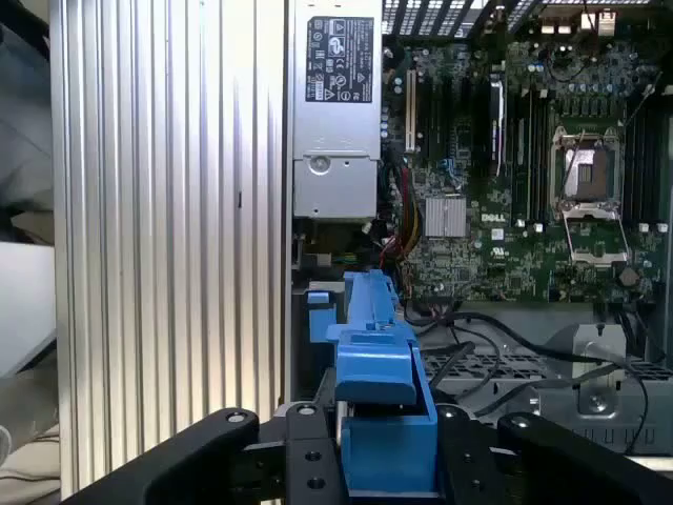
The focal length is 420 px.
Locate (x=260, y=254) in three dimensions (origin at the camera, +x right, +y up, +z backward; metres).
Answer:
(-0.088, 0.005, -0.487)

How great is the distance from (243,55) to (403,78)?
18.7 cm

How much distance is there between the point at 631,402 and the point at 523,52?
37.0cm

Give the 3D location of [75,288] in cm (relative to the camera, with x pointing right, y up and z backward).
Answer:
(-30.7, -3.6, -48.7)

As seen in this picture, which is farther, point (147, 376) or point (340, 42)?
point (147, 376)

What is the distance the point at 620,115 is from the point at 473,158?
17.3 centimetres

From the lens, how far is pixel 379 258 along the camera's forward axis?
1.352 feet

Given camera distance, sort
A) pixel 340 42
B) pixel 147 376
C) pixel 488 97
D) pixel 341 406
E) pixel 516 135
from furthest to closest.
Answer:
pixel 147 376
pixel 516 135
pixel 488 97
pixel 340 42
pixel 341 406

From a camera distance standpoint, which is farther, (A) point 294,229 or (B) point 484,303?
(B) point 484,303

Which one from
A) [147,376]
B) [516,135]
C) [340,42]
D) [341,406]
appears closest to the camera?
[341,406]

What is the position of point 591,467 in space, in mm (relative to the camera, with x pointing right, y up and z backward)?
(53, -43, -85)

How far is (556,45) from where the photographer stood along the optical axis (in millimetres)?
445

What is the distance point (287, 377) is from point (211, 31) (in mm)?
401

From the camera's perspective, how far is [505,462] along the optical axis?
0.098 m

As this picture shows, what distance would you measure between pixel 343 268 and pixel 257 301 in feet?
0.455

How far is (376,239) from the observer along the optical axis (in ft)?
1.456

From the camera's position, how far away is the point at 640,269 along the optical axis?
460 millimetres

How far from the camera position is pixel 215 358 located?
48.8 cm

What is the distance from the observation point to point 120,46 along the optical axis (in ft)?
1.553

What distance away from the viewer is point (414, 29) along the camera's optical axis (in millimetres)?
431

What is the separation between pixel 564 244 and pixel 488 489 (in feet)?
1.474

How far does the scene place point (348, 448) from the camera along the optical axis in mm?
97

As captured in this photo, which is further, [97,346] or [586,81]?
[97,346]
